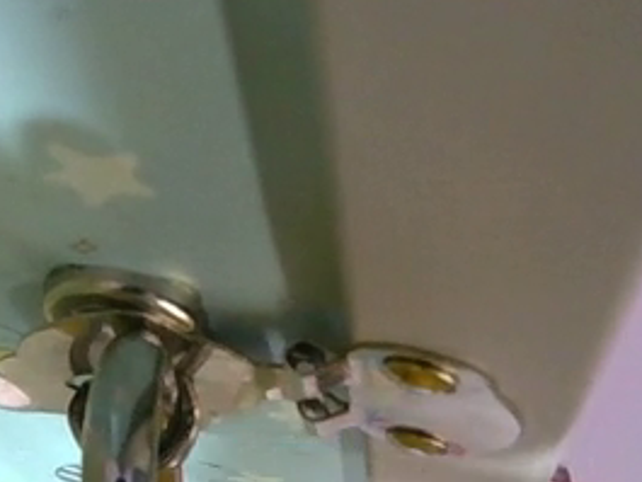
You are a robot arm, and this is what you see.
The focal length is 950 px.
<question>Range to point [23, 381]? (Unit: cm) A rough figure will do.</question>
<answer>8 cm</answer>
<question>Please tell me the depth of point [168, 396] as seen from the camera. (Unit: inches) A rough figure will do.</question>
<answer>3 in</answer>
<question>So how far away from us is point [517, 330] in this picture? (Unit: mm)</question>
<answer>65 mm</answer>
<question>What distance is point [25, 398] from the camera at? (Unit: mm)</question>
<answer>87 mm</answer>
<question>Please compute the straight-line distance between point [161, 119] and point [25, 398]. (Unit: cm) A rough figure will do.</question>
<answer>5 cm</answer>
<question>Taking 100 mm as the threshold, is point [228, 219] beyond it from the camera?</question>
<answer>no</answer>
